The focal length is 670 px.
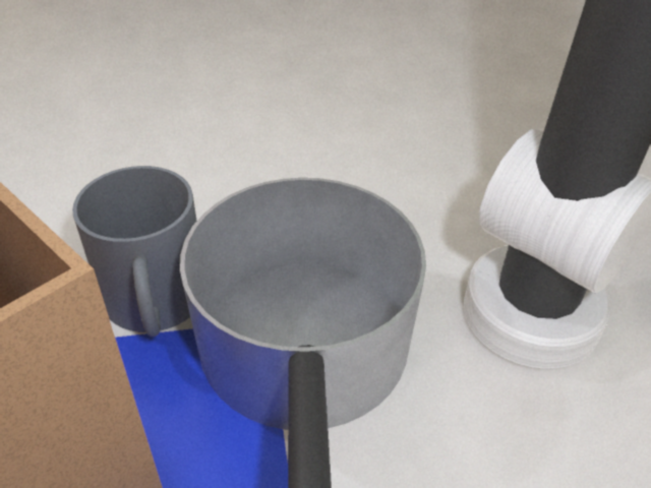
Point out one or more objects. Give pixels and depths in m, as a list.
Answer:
- pot (300, 294): 0.561 m
- mug (157, 254): 0.482 m

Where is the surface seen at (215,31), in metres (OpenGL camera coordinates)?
(-0.150, 0.289, -0.911)

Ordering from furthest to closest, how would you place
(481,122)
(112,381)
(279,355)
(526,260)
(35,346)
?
(481,122) → (526,260) → (279,355) → (112,381) → (35,346)

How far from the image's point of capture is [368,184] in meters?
0.68

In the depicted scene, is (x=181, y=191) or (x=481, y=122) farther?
(x=481, y=122)

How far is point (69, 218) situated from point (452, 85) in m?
0.47

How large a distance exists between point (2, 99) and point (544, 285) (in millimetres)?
640

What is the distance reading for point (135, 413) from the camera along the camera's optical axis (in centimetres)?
35.3

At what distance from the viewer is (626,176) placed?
420mm

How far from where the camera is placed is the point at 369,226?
1.753 ft

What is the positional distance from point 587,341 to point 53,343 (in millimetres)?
377

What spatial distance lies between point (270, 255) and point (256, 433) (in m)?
0.16

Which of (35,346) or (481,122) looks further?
(481,122)

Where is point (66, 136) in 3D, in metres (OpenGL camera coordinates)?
(-0.280, 0.116, -0.726)

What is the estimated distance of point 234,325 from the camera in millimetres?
535

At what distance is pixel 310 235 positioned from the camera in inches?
22.22

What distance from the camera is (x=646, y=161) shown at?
2.341 feet

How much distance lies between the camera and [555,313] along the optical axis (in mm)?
502
